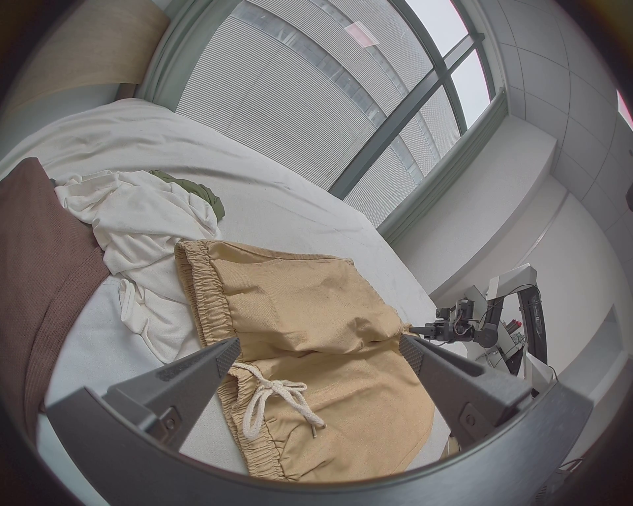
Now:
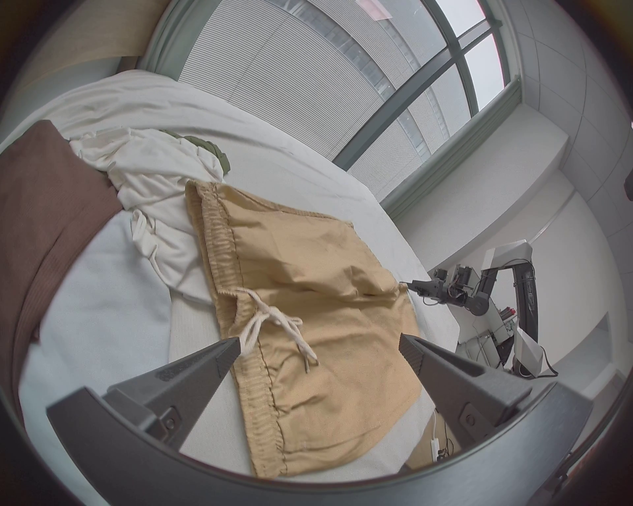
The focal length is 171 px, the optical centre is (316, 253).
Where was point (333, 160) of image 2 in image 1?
[330, 189]
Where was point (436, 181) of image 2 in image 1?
[431, 202]
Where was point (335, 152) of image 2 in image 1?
[332, 180]
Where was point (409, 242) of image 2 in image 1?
[410, 267]
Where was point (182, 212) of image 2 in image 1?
[172, 278]
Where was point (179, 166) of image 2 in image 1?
[168, 223]
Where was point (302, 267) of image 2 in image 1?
[303, 329]
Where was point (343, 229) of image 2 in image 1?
[343, 269]
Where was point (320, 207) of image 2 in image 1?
[320, 246]
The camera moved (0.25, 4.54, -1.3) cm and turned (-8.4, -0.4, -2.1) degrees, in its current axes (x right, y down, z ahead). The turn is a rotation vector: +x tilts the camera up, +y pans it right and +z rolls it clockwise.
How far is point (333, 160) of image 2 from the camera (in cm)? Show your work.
Match in image 1: (330, 189)
Lens distortion: too large to triangulate
Depth by eye ≈ 140.7 cm
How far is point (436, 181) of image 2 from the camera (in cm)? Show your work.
Match in image 1: (431, 202)
Lens distortion: too large to triangulate
Depth by eye ≈ 163.5 cm
